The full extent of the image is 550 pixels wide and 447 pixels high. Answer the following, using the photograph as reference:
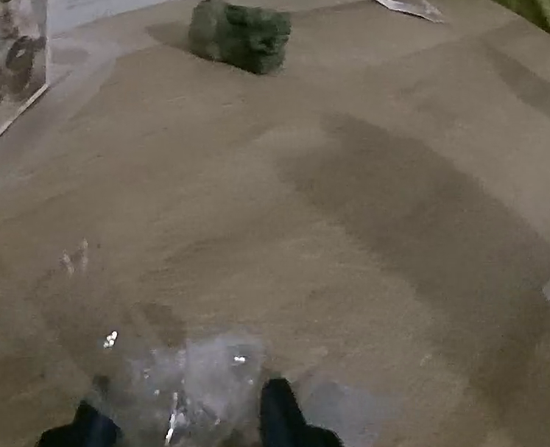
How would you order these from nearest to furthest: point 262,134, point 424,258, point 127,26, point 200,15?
point 424,258 < point 262,134 < point 200,15 < point 127,26

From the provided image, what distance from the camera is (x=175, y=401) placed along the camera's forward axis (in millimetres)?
121

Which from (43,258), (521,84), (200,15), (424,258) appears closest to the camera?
(43,258)

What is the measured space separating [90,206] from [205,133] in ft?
0.233

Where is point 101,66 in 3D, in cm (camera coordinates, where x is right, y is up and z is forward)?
(-9.9, 9.6, 24.5)

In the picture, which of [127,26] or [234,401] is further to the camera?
[127,26]

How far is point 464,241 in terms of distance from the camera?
0.198 meters

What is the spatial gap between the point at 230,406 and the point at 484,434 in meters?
0.091

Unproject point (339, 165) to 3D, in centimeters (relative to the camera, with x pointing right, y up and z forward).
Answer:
(3.2, 2.8, 21.7)

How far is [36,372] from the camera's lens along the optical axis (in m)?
0.118

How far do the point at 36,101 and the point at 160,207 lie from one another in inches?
4.18

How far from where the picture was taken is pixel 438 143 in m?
0.252

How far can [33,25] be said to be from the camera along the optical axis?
0.182 m

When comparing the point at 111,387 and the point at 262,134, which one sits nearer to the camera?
the point at 111,387

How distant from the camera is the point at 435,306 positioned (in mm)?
168

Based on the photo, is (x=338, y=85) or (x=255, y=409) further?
(x=338, y=85)

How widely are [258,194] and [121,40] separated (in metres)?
0.167

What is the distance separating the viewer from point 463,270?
0.186m

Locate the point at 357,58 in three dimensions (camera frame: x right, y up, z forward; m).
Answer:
(0.064, 0.120, 0.312)

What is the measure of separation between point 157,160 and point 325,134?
8.9cm

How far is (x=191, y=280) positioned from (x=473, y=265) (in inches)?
4.89

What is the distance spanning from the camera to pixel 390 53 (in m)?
0.332

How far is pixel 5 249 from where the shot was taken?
0.145 metres
